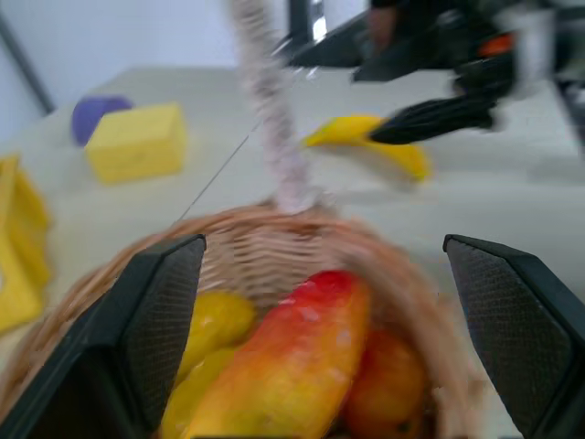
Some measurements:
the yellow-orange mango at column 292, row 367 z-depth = 145 mm
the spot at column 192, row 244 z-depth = 94 mm
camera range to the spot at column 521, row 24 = 203 mm
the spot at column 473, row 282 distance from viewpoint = 89 mm
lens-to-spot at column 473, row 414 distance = 112 mm
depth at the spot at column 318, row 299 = 169 mm
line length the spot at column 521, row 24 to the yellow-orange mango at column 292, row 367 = 222 mm
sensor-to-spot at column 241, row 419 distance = 134 mm
